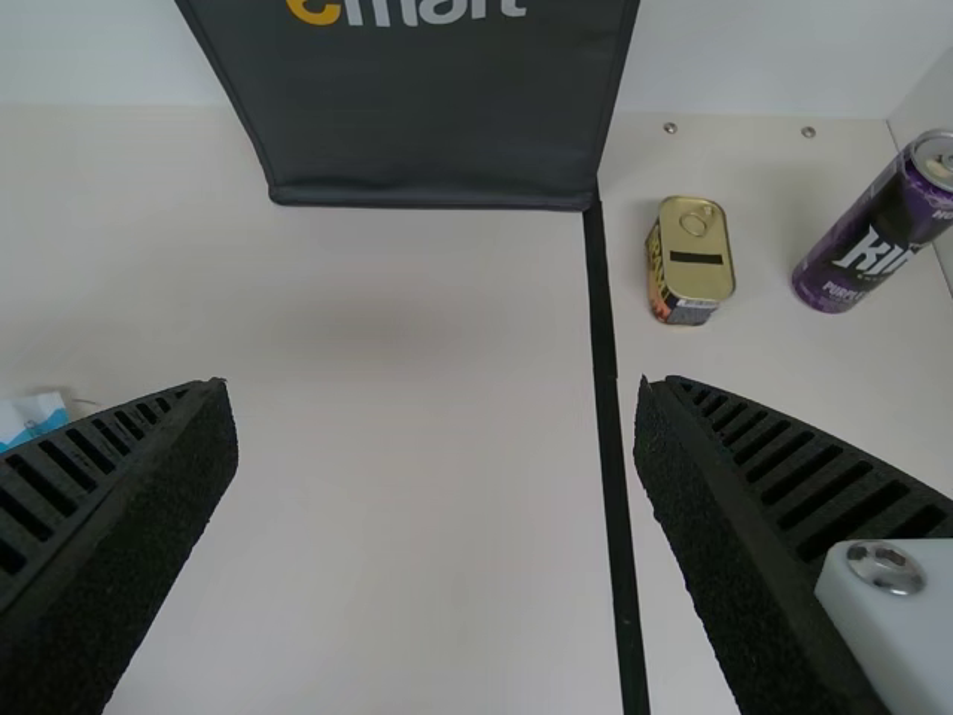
If you tore the picture into two strips with a vertical tear separating the tall purple can at 904,209 from the wet wipes pack, which strip would the wet wipes pack be on, the left or right strip? left
Taking the top-left corner as the origin, which would have the maximum y pixel coordinate, the Spam can at 687,245 or the wet wipes pack? the wet wipes pack
Suppose a pointer is wrongly resting on the tall purple can at 904,209 instead of the wet wipes pack. To fix it, should it slide right or left in the picture? left
For the shortest reach from an image edge to the Spam can at 687,245, should the arm enter from the right or left edge? right
